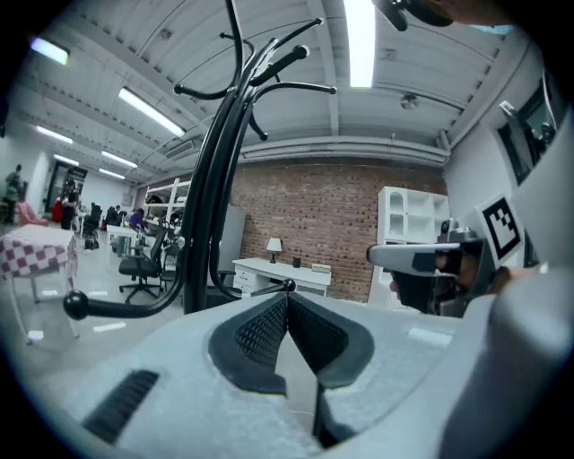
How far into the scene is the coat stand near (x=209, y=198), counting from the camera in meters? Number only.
0.15
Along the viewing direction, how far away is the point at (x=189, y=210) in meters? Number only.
0.14
